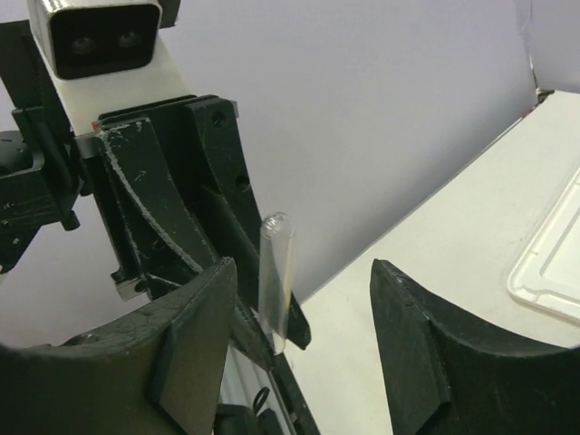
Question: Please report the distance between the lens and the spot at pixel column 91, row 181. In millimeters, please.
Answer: Somewhere near 190 millimeters.

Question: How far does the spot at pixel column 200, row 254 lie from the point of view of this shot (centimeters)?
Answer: 17.3 centimeters from the camera.

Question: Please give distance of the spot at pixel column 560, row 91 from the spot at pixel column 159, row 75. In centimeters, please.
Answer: Looks like 79.4 centimeters.

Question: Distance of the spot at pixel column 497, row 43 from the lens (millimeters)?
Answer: I'd estimate 696 millimeters.

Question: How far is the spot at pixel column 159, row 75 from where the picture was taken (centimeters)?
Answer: The depth is 19.2 centimeters.

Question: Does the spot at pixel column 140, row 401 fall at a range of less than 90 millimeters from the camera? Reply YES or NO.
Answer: YES.

